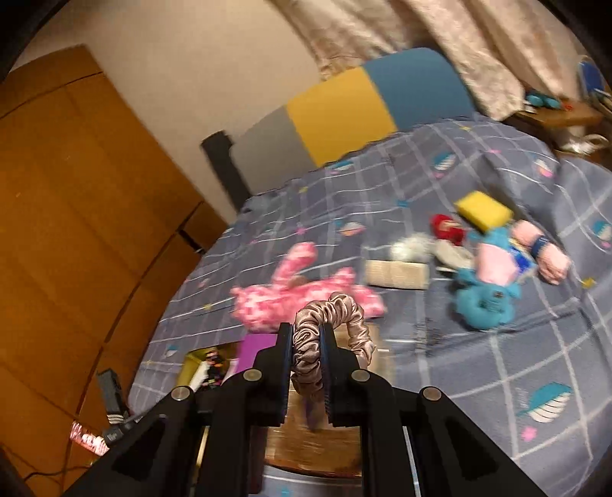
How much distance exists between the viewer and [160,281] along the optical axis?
1074mm

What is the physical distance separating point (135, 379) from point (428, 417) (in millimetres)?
1038

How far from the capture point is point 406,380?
0.863ft

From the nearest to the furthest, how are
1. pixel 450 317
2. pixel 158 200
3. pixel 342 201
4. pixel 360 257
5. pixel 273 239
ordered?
pixel 450 317 < pixel 360 257 < pixel 342 201 < pixel 273 239 < pixel 158 200

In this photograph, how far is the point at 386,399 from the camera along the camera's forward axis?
6.4cm

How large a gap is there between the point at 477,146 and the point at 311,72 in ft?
2.87

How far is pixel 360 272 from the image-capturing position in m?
0.43

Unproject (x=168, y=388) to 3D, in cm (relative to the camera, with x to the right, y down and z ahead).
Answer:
(-38.8, 34.7, 52.9)

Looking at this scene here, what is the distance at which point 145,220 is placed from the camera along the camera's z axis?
106.2 cm

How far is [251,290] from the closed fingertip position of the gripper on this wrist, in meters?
0.31

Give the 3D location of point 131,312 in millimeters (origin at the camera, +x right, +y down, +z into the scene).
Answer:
(-818, 213, 882)

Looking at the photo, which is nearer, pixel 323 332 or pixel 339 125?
pixel 323 332

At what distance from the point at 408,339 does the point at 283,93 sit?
1209 mm

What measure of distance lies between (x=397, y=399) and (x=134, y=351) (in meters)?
1.17

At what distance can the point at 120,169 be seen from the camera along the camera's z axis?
0.93 m

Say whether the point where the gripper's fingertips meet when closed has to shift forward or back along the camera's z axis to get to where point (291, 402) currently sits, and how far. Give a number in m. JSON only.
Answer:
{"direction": "forward", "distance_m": 0.085}

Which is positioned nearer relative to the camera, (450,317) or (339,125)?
(450,317)

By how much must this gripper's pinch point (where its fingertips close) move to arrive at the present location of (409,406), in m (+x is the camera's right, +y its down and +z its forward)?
(0.035, 0.011, -0.064)

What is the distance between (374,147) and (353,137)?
127 mm

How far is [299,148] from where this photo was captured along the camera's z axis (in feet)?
3.03

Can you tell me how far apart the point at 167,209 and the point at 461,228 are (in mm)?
1419

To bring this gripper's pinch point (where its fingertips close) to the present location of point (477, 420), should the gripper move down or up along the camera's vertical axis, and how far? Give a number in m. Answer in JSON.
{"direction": "down", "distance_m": 0.141}

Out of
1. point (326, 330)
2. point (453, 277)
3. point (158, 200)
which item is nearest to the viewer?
point (326, 330)

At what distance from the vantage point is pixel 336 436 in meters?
0.17

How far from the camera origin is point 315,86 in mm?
792

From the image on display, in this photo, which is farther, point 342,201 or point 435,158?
point 342,201

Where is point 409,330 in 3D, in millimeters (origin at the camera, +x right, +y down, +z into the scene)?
(152, 92, 308)
